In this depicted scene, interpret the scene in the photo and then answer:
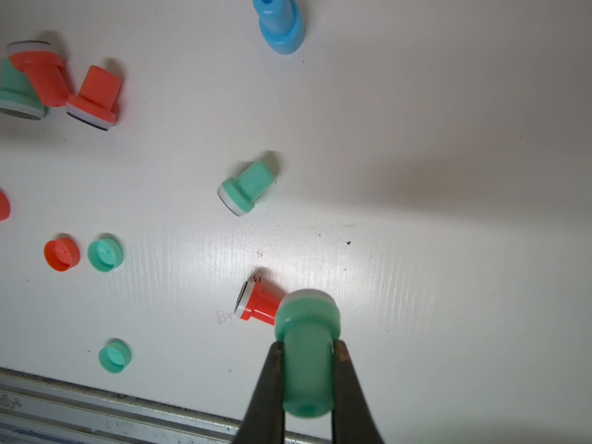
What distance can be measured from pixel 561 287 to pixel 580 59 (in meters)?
0.140

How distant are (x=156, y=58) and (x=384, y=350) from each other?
0.269 meters

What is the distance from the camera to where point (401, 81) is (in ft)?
0.519

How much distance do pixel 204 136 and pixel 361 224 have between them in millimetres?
131

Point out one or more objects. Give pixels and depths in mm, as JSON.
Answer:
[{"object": "green stamp", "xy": [306, 346], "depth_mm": 86}]

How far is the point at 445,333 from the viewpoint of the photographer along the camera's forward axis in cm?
19.0

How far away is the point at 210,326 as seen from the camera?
0.221 meters

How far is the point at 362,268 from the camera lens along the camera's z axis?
0.620 feet

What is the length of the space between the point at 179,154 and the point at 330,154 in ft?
0.375

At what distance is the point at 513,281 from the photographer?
0.174m

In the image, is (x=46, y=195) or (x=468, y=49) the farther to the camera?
(x=46, y=195)

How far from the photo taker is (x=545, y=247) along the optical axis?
166mm

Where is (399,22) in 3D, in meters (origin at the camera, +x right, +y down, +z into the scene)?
(0.065, -0.117, 0.152)

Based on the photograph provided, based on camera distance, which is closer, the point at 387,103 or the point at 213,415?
the point at 387,103

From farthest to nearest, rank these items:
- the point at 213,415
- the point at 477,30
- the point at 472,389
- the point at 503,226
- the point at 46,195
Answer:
the point at 213,415 → the point at 46,195 → the point at 472,389 → the point at 503,226 → the point at 477,30

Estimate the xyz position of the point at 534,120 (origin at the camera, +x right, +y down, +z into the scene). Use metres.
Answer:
(0.153, -0.061, 0.151)

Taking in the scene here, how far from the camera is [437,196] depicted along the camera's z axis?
0.170 meters

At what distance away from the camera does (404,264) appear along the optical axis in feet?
0.601
